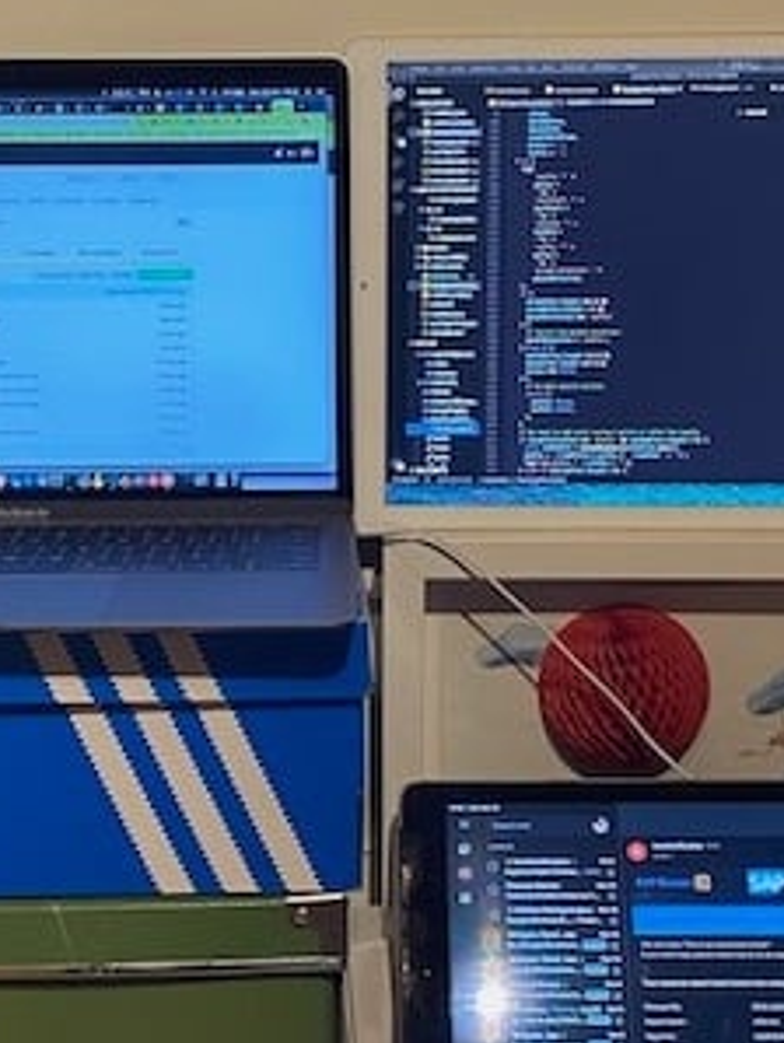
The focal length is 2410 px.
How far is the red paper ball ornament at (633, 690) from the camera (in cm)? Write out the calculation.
Endpoints: (534, 688), (711, 688)
Physical span ≈ 8.9 cm
Span in the image = 711 - 534 = 177 px
Distance = focal length · physical span / span in the image = 2410 · 8.9 / 177 = 121.2 cm
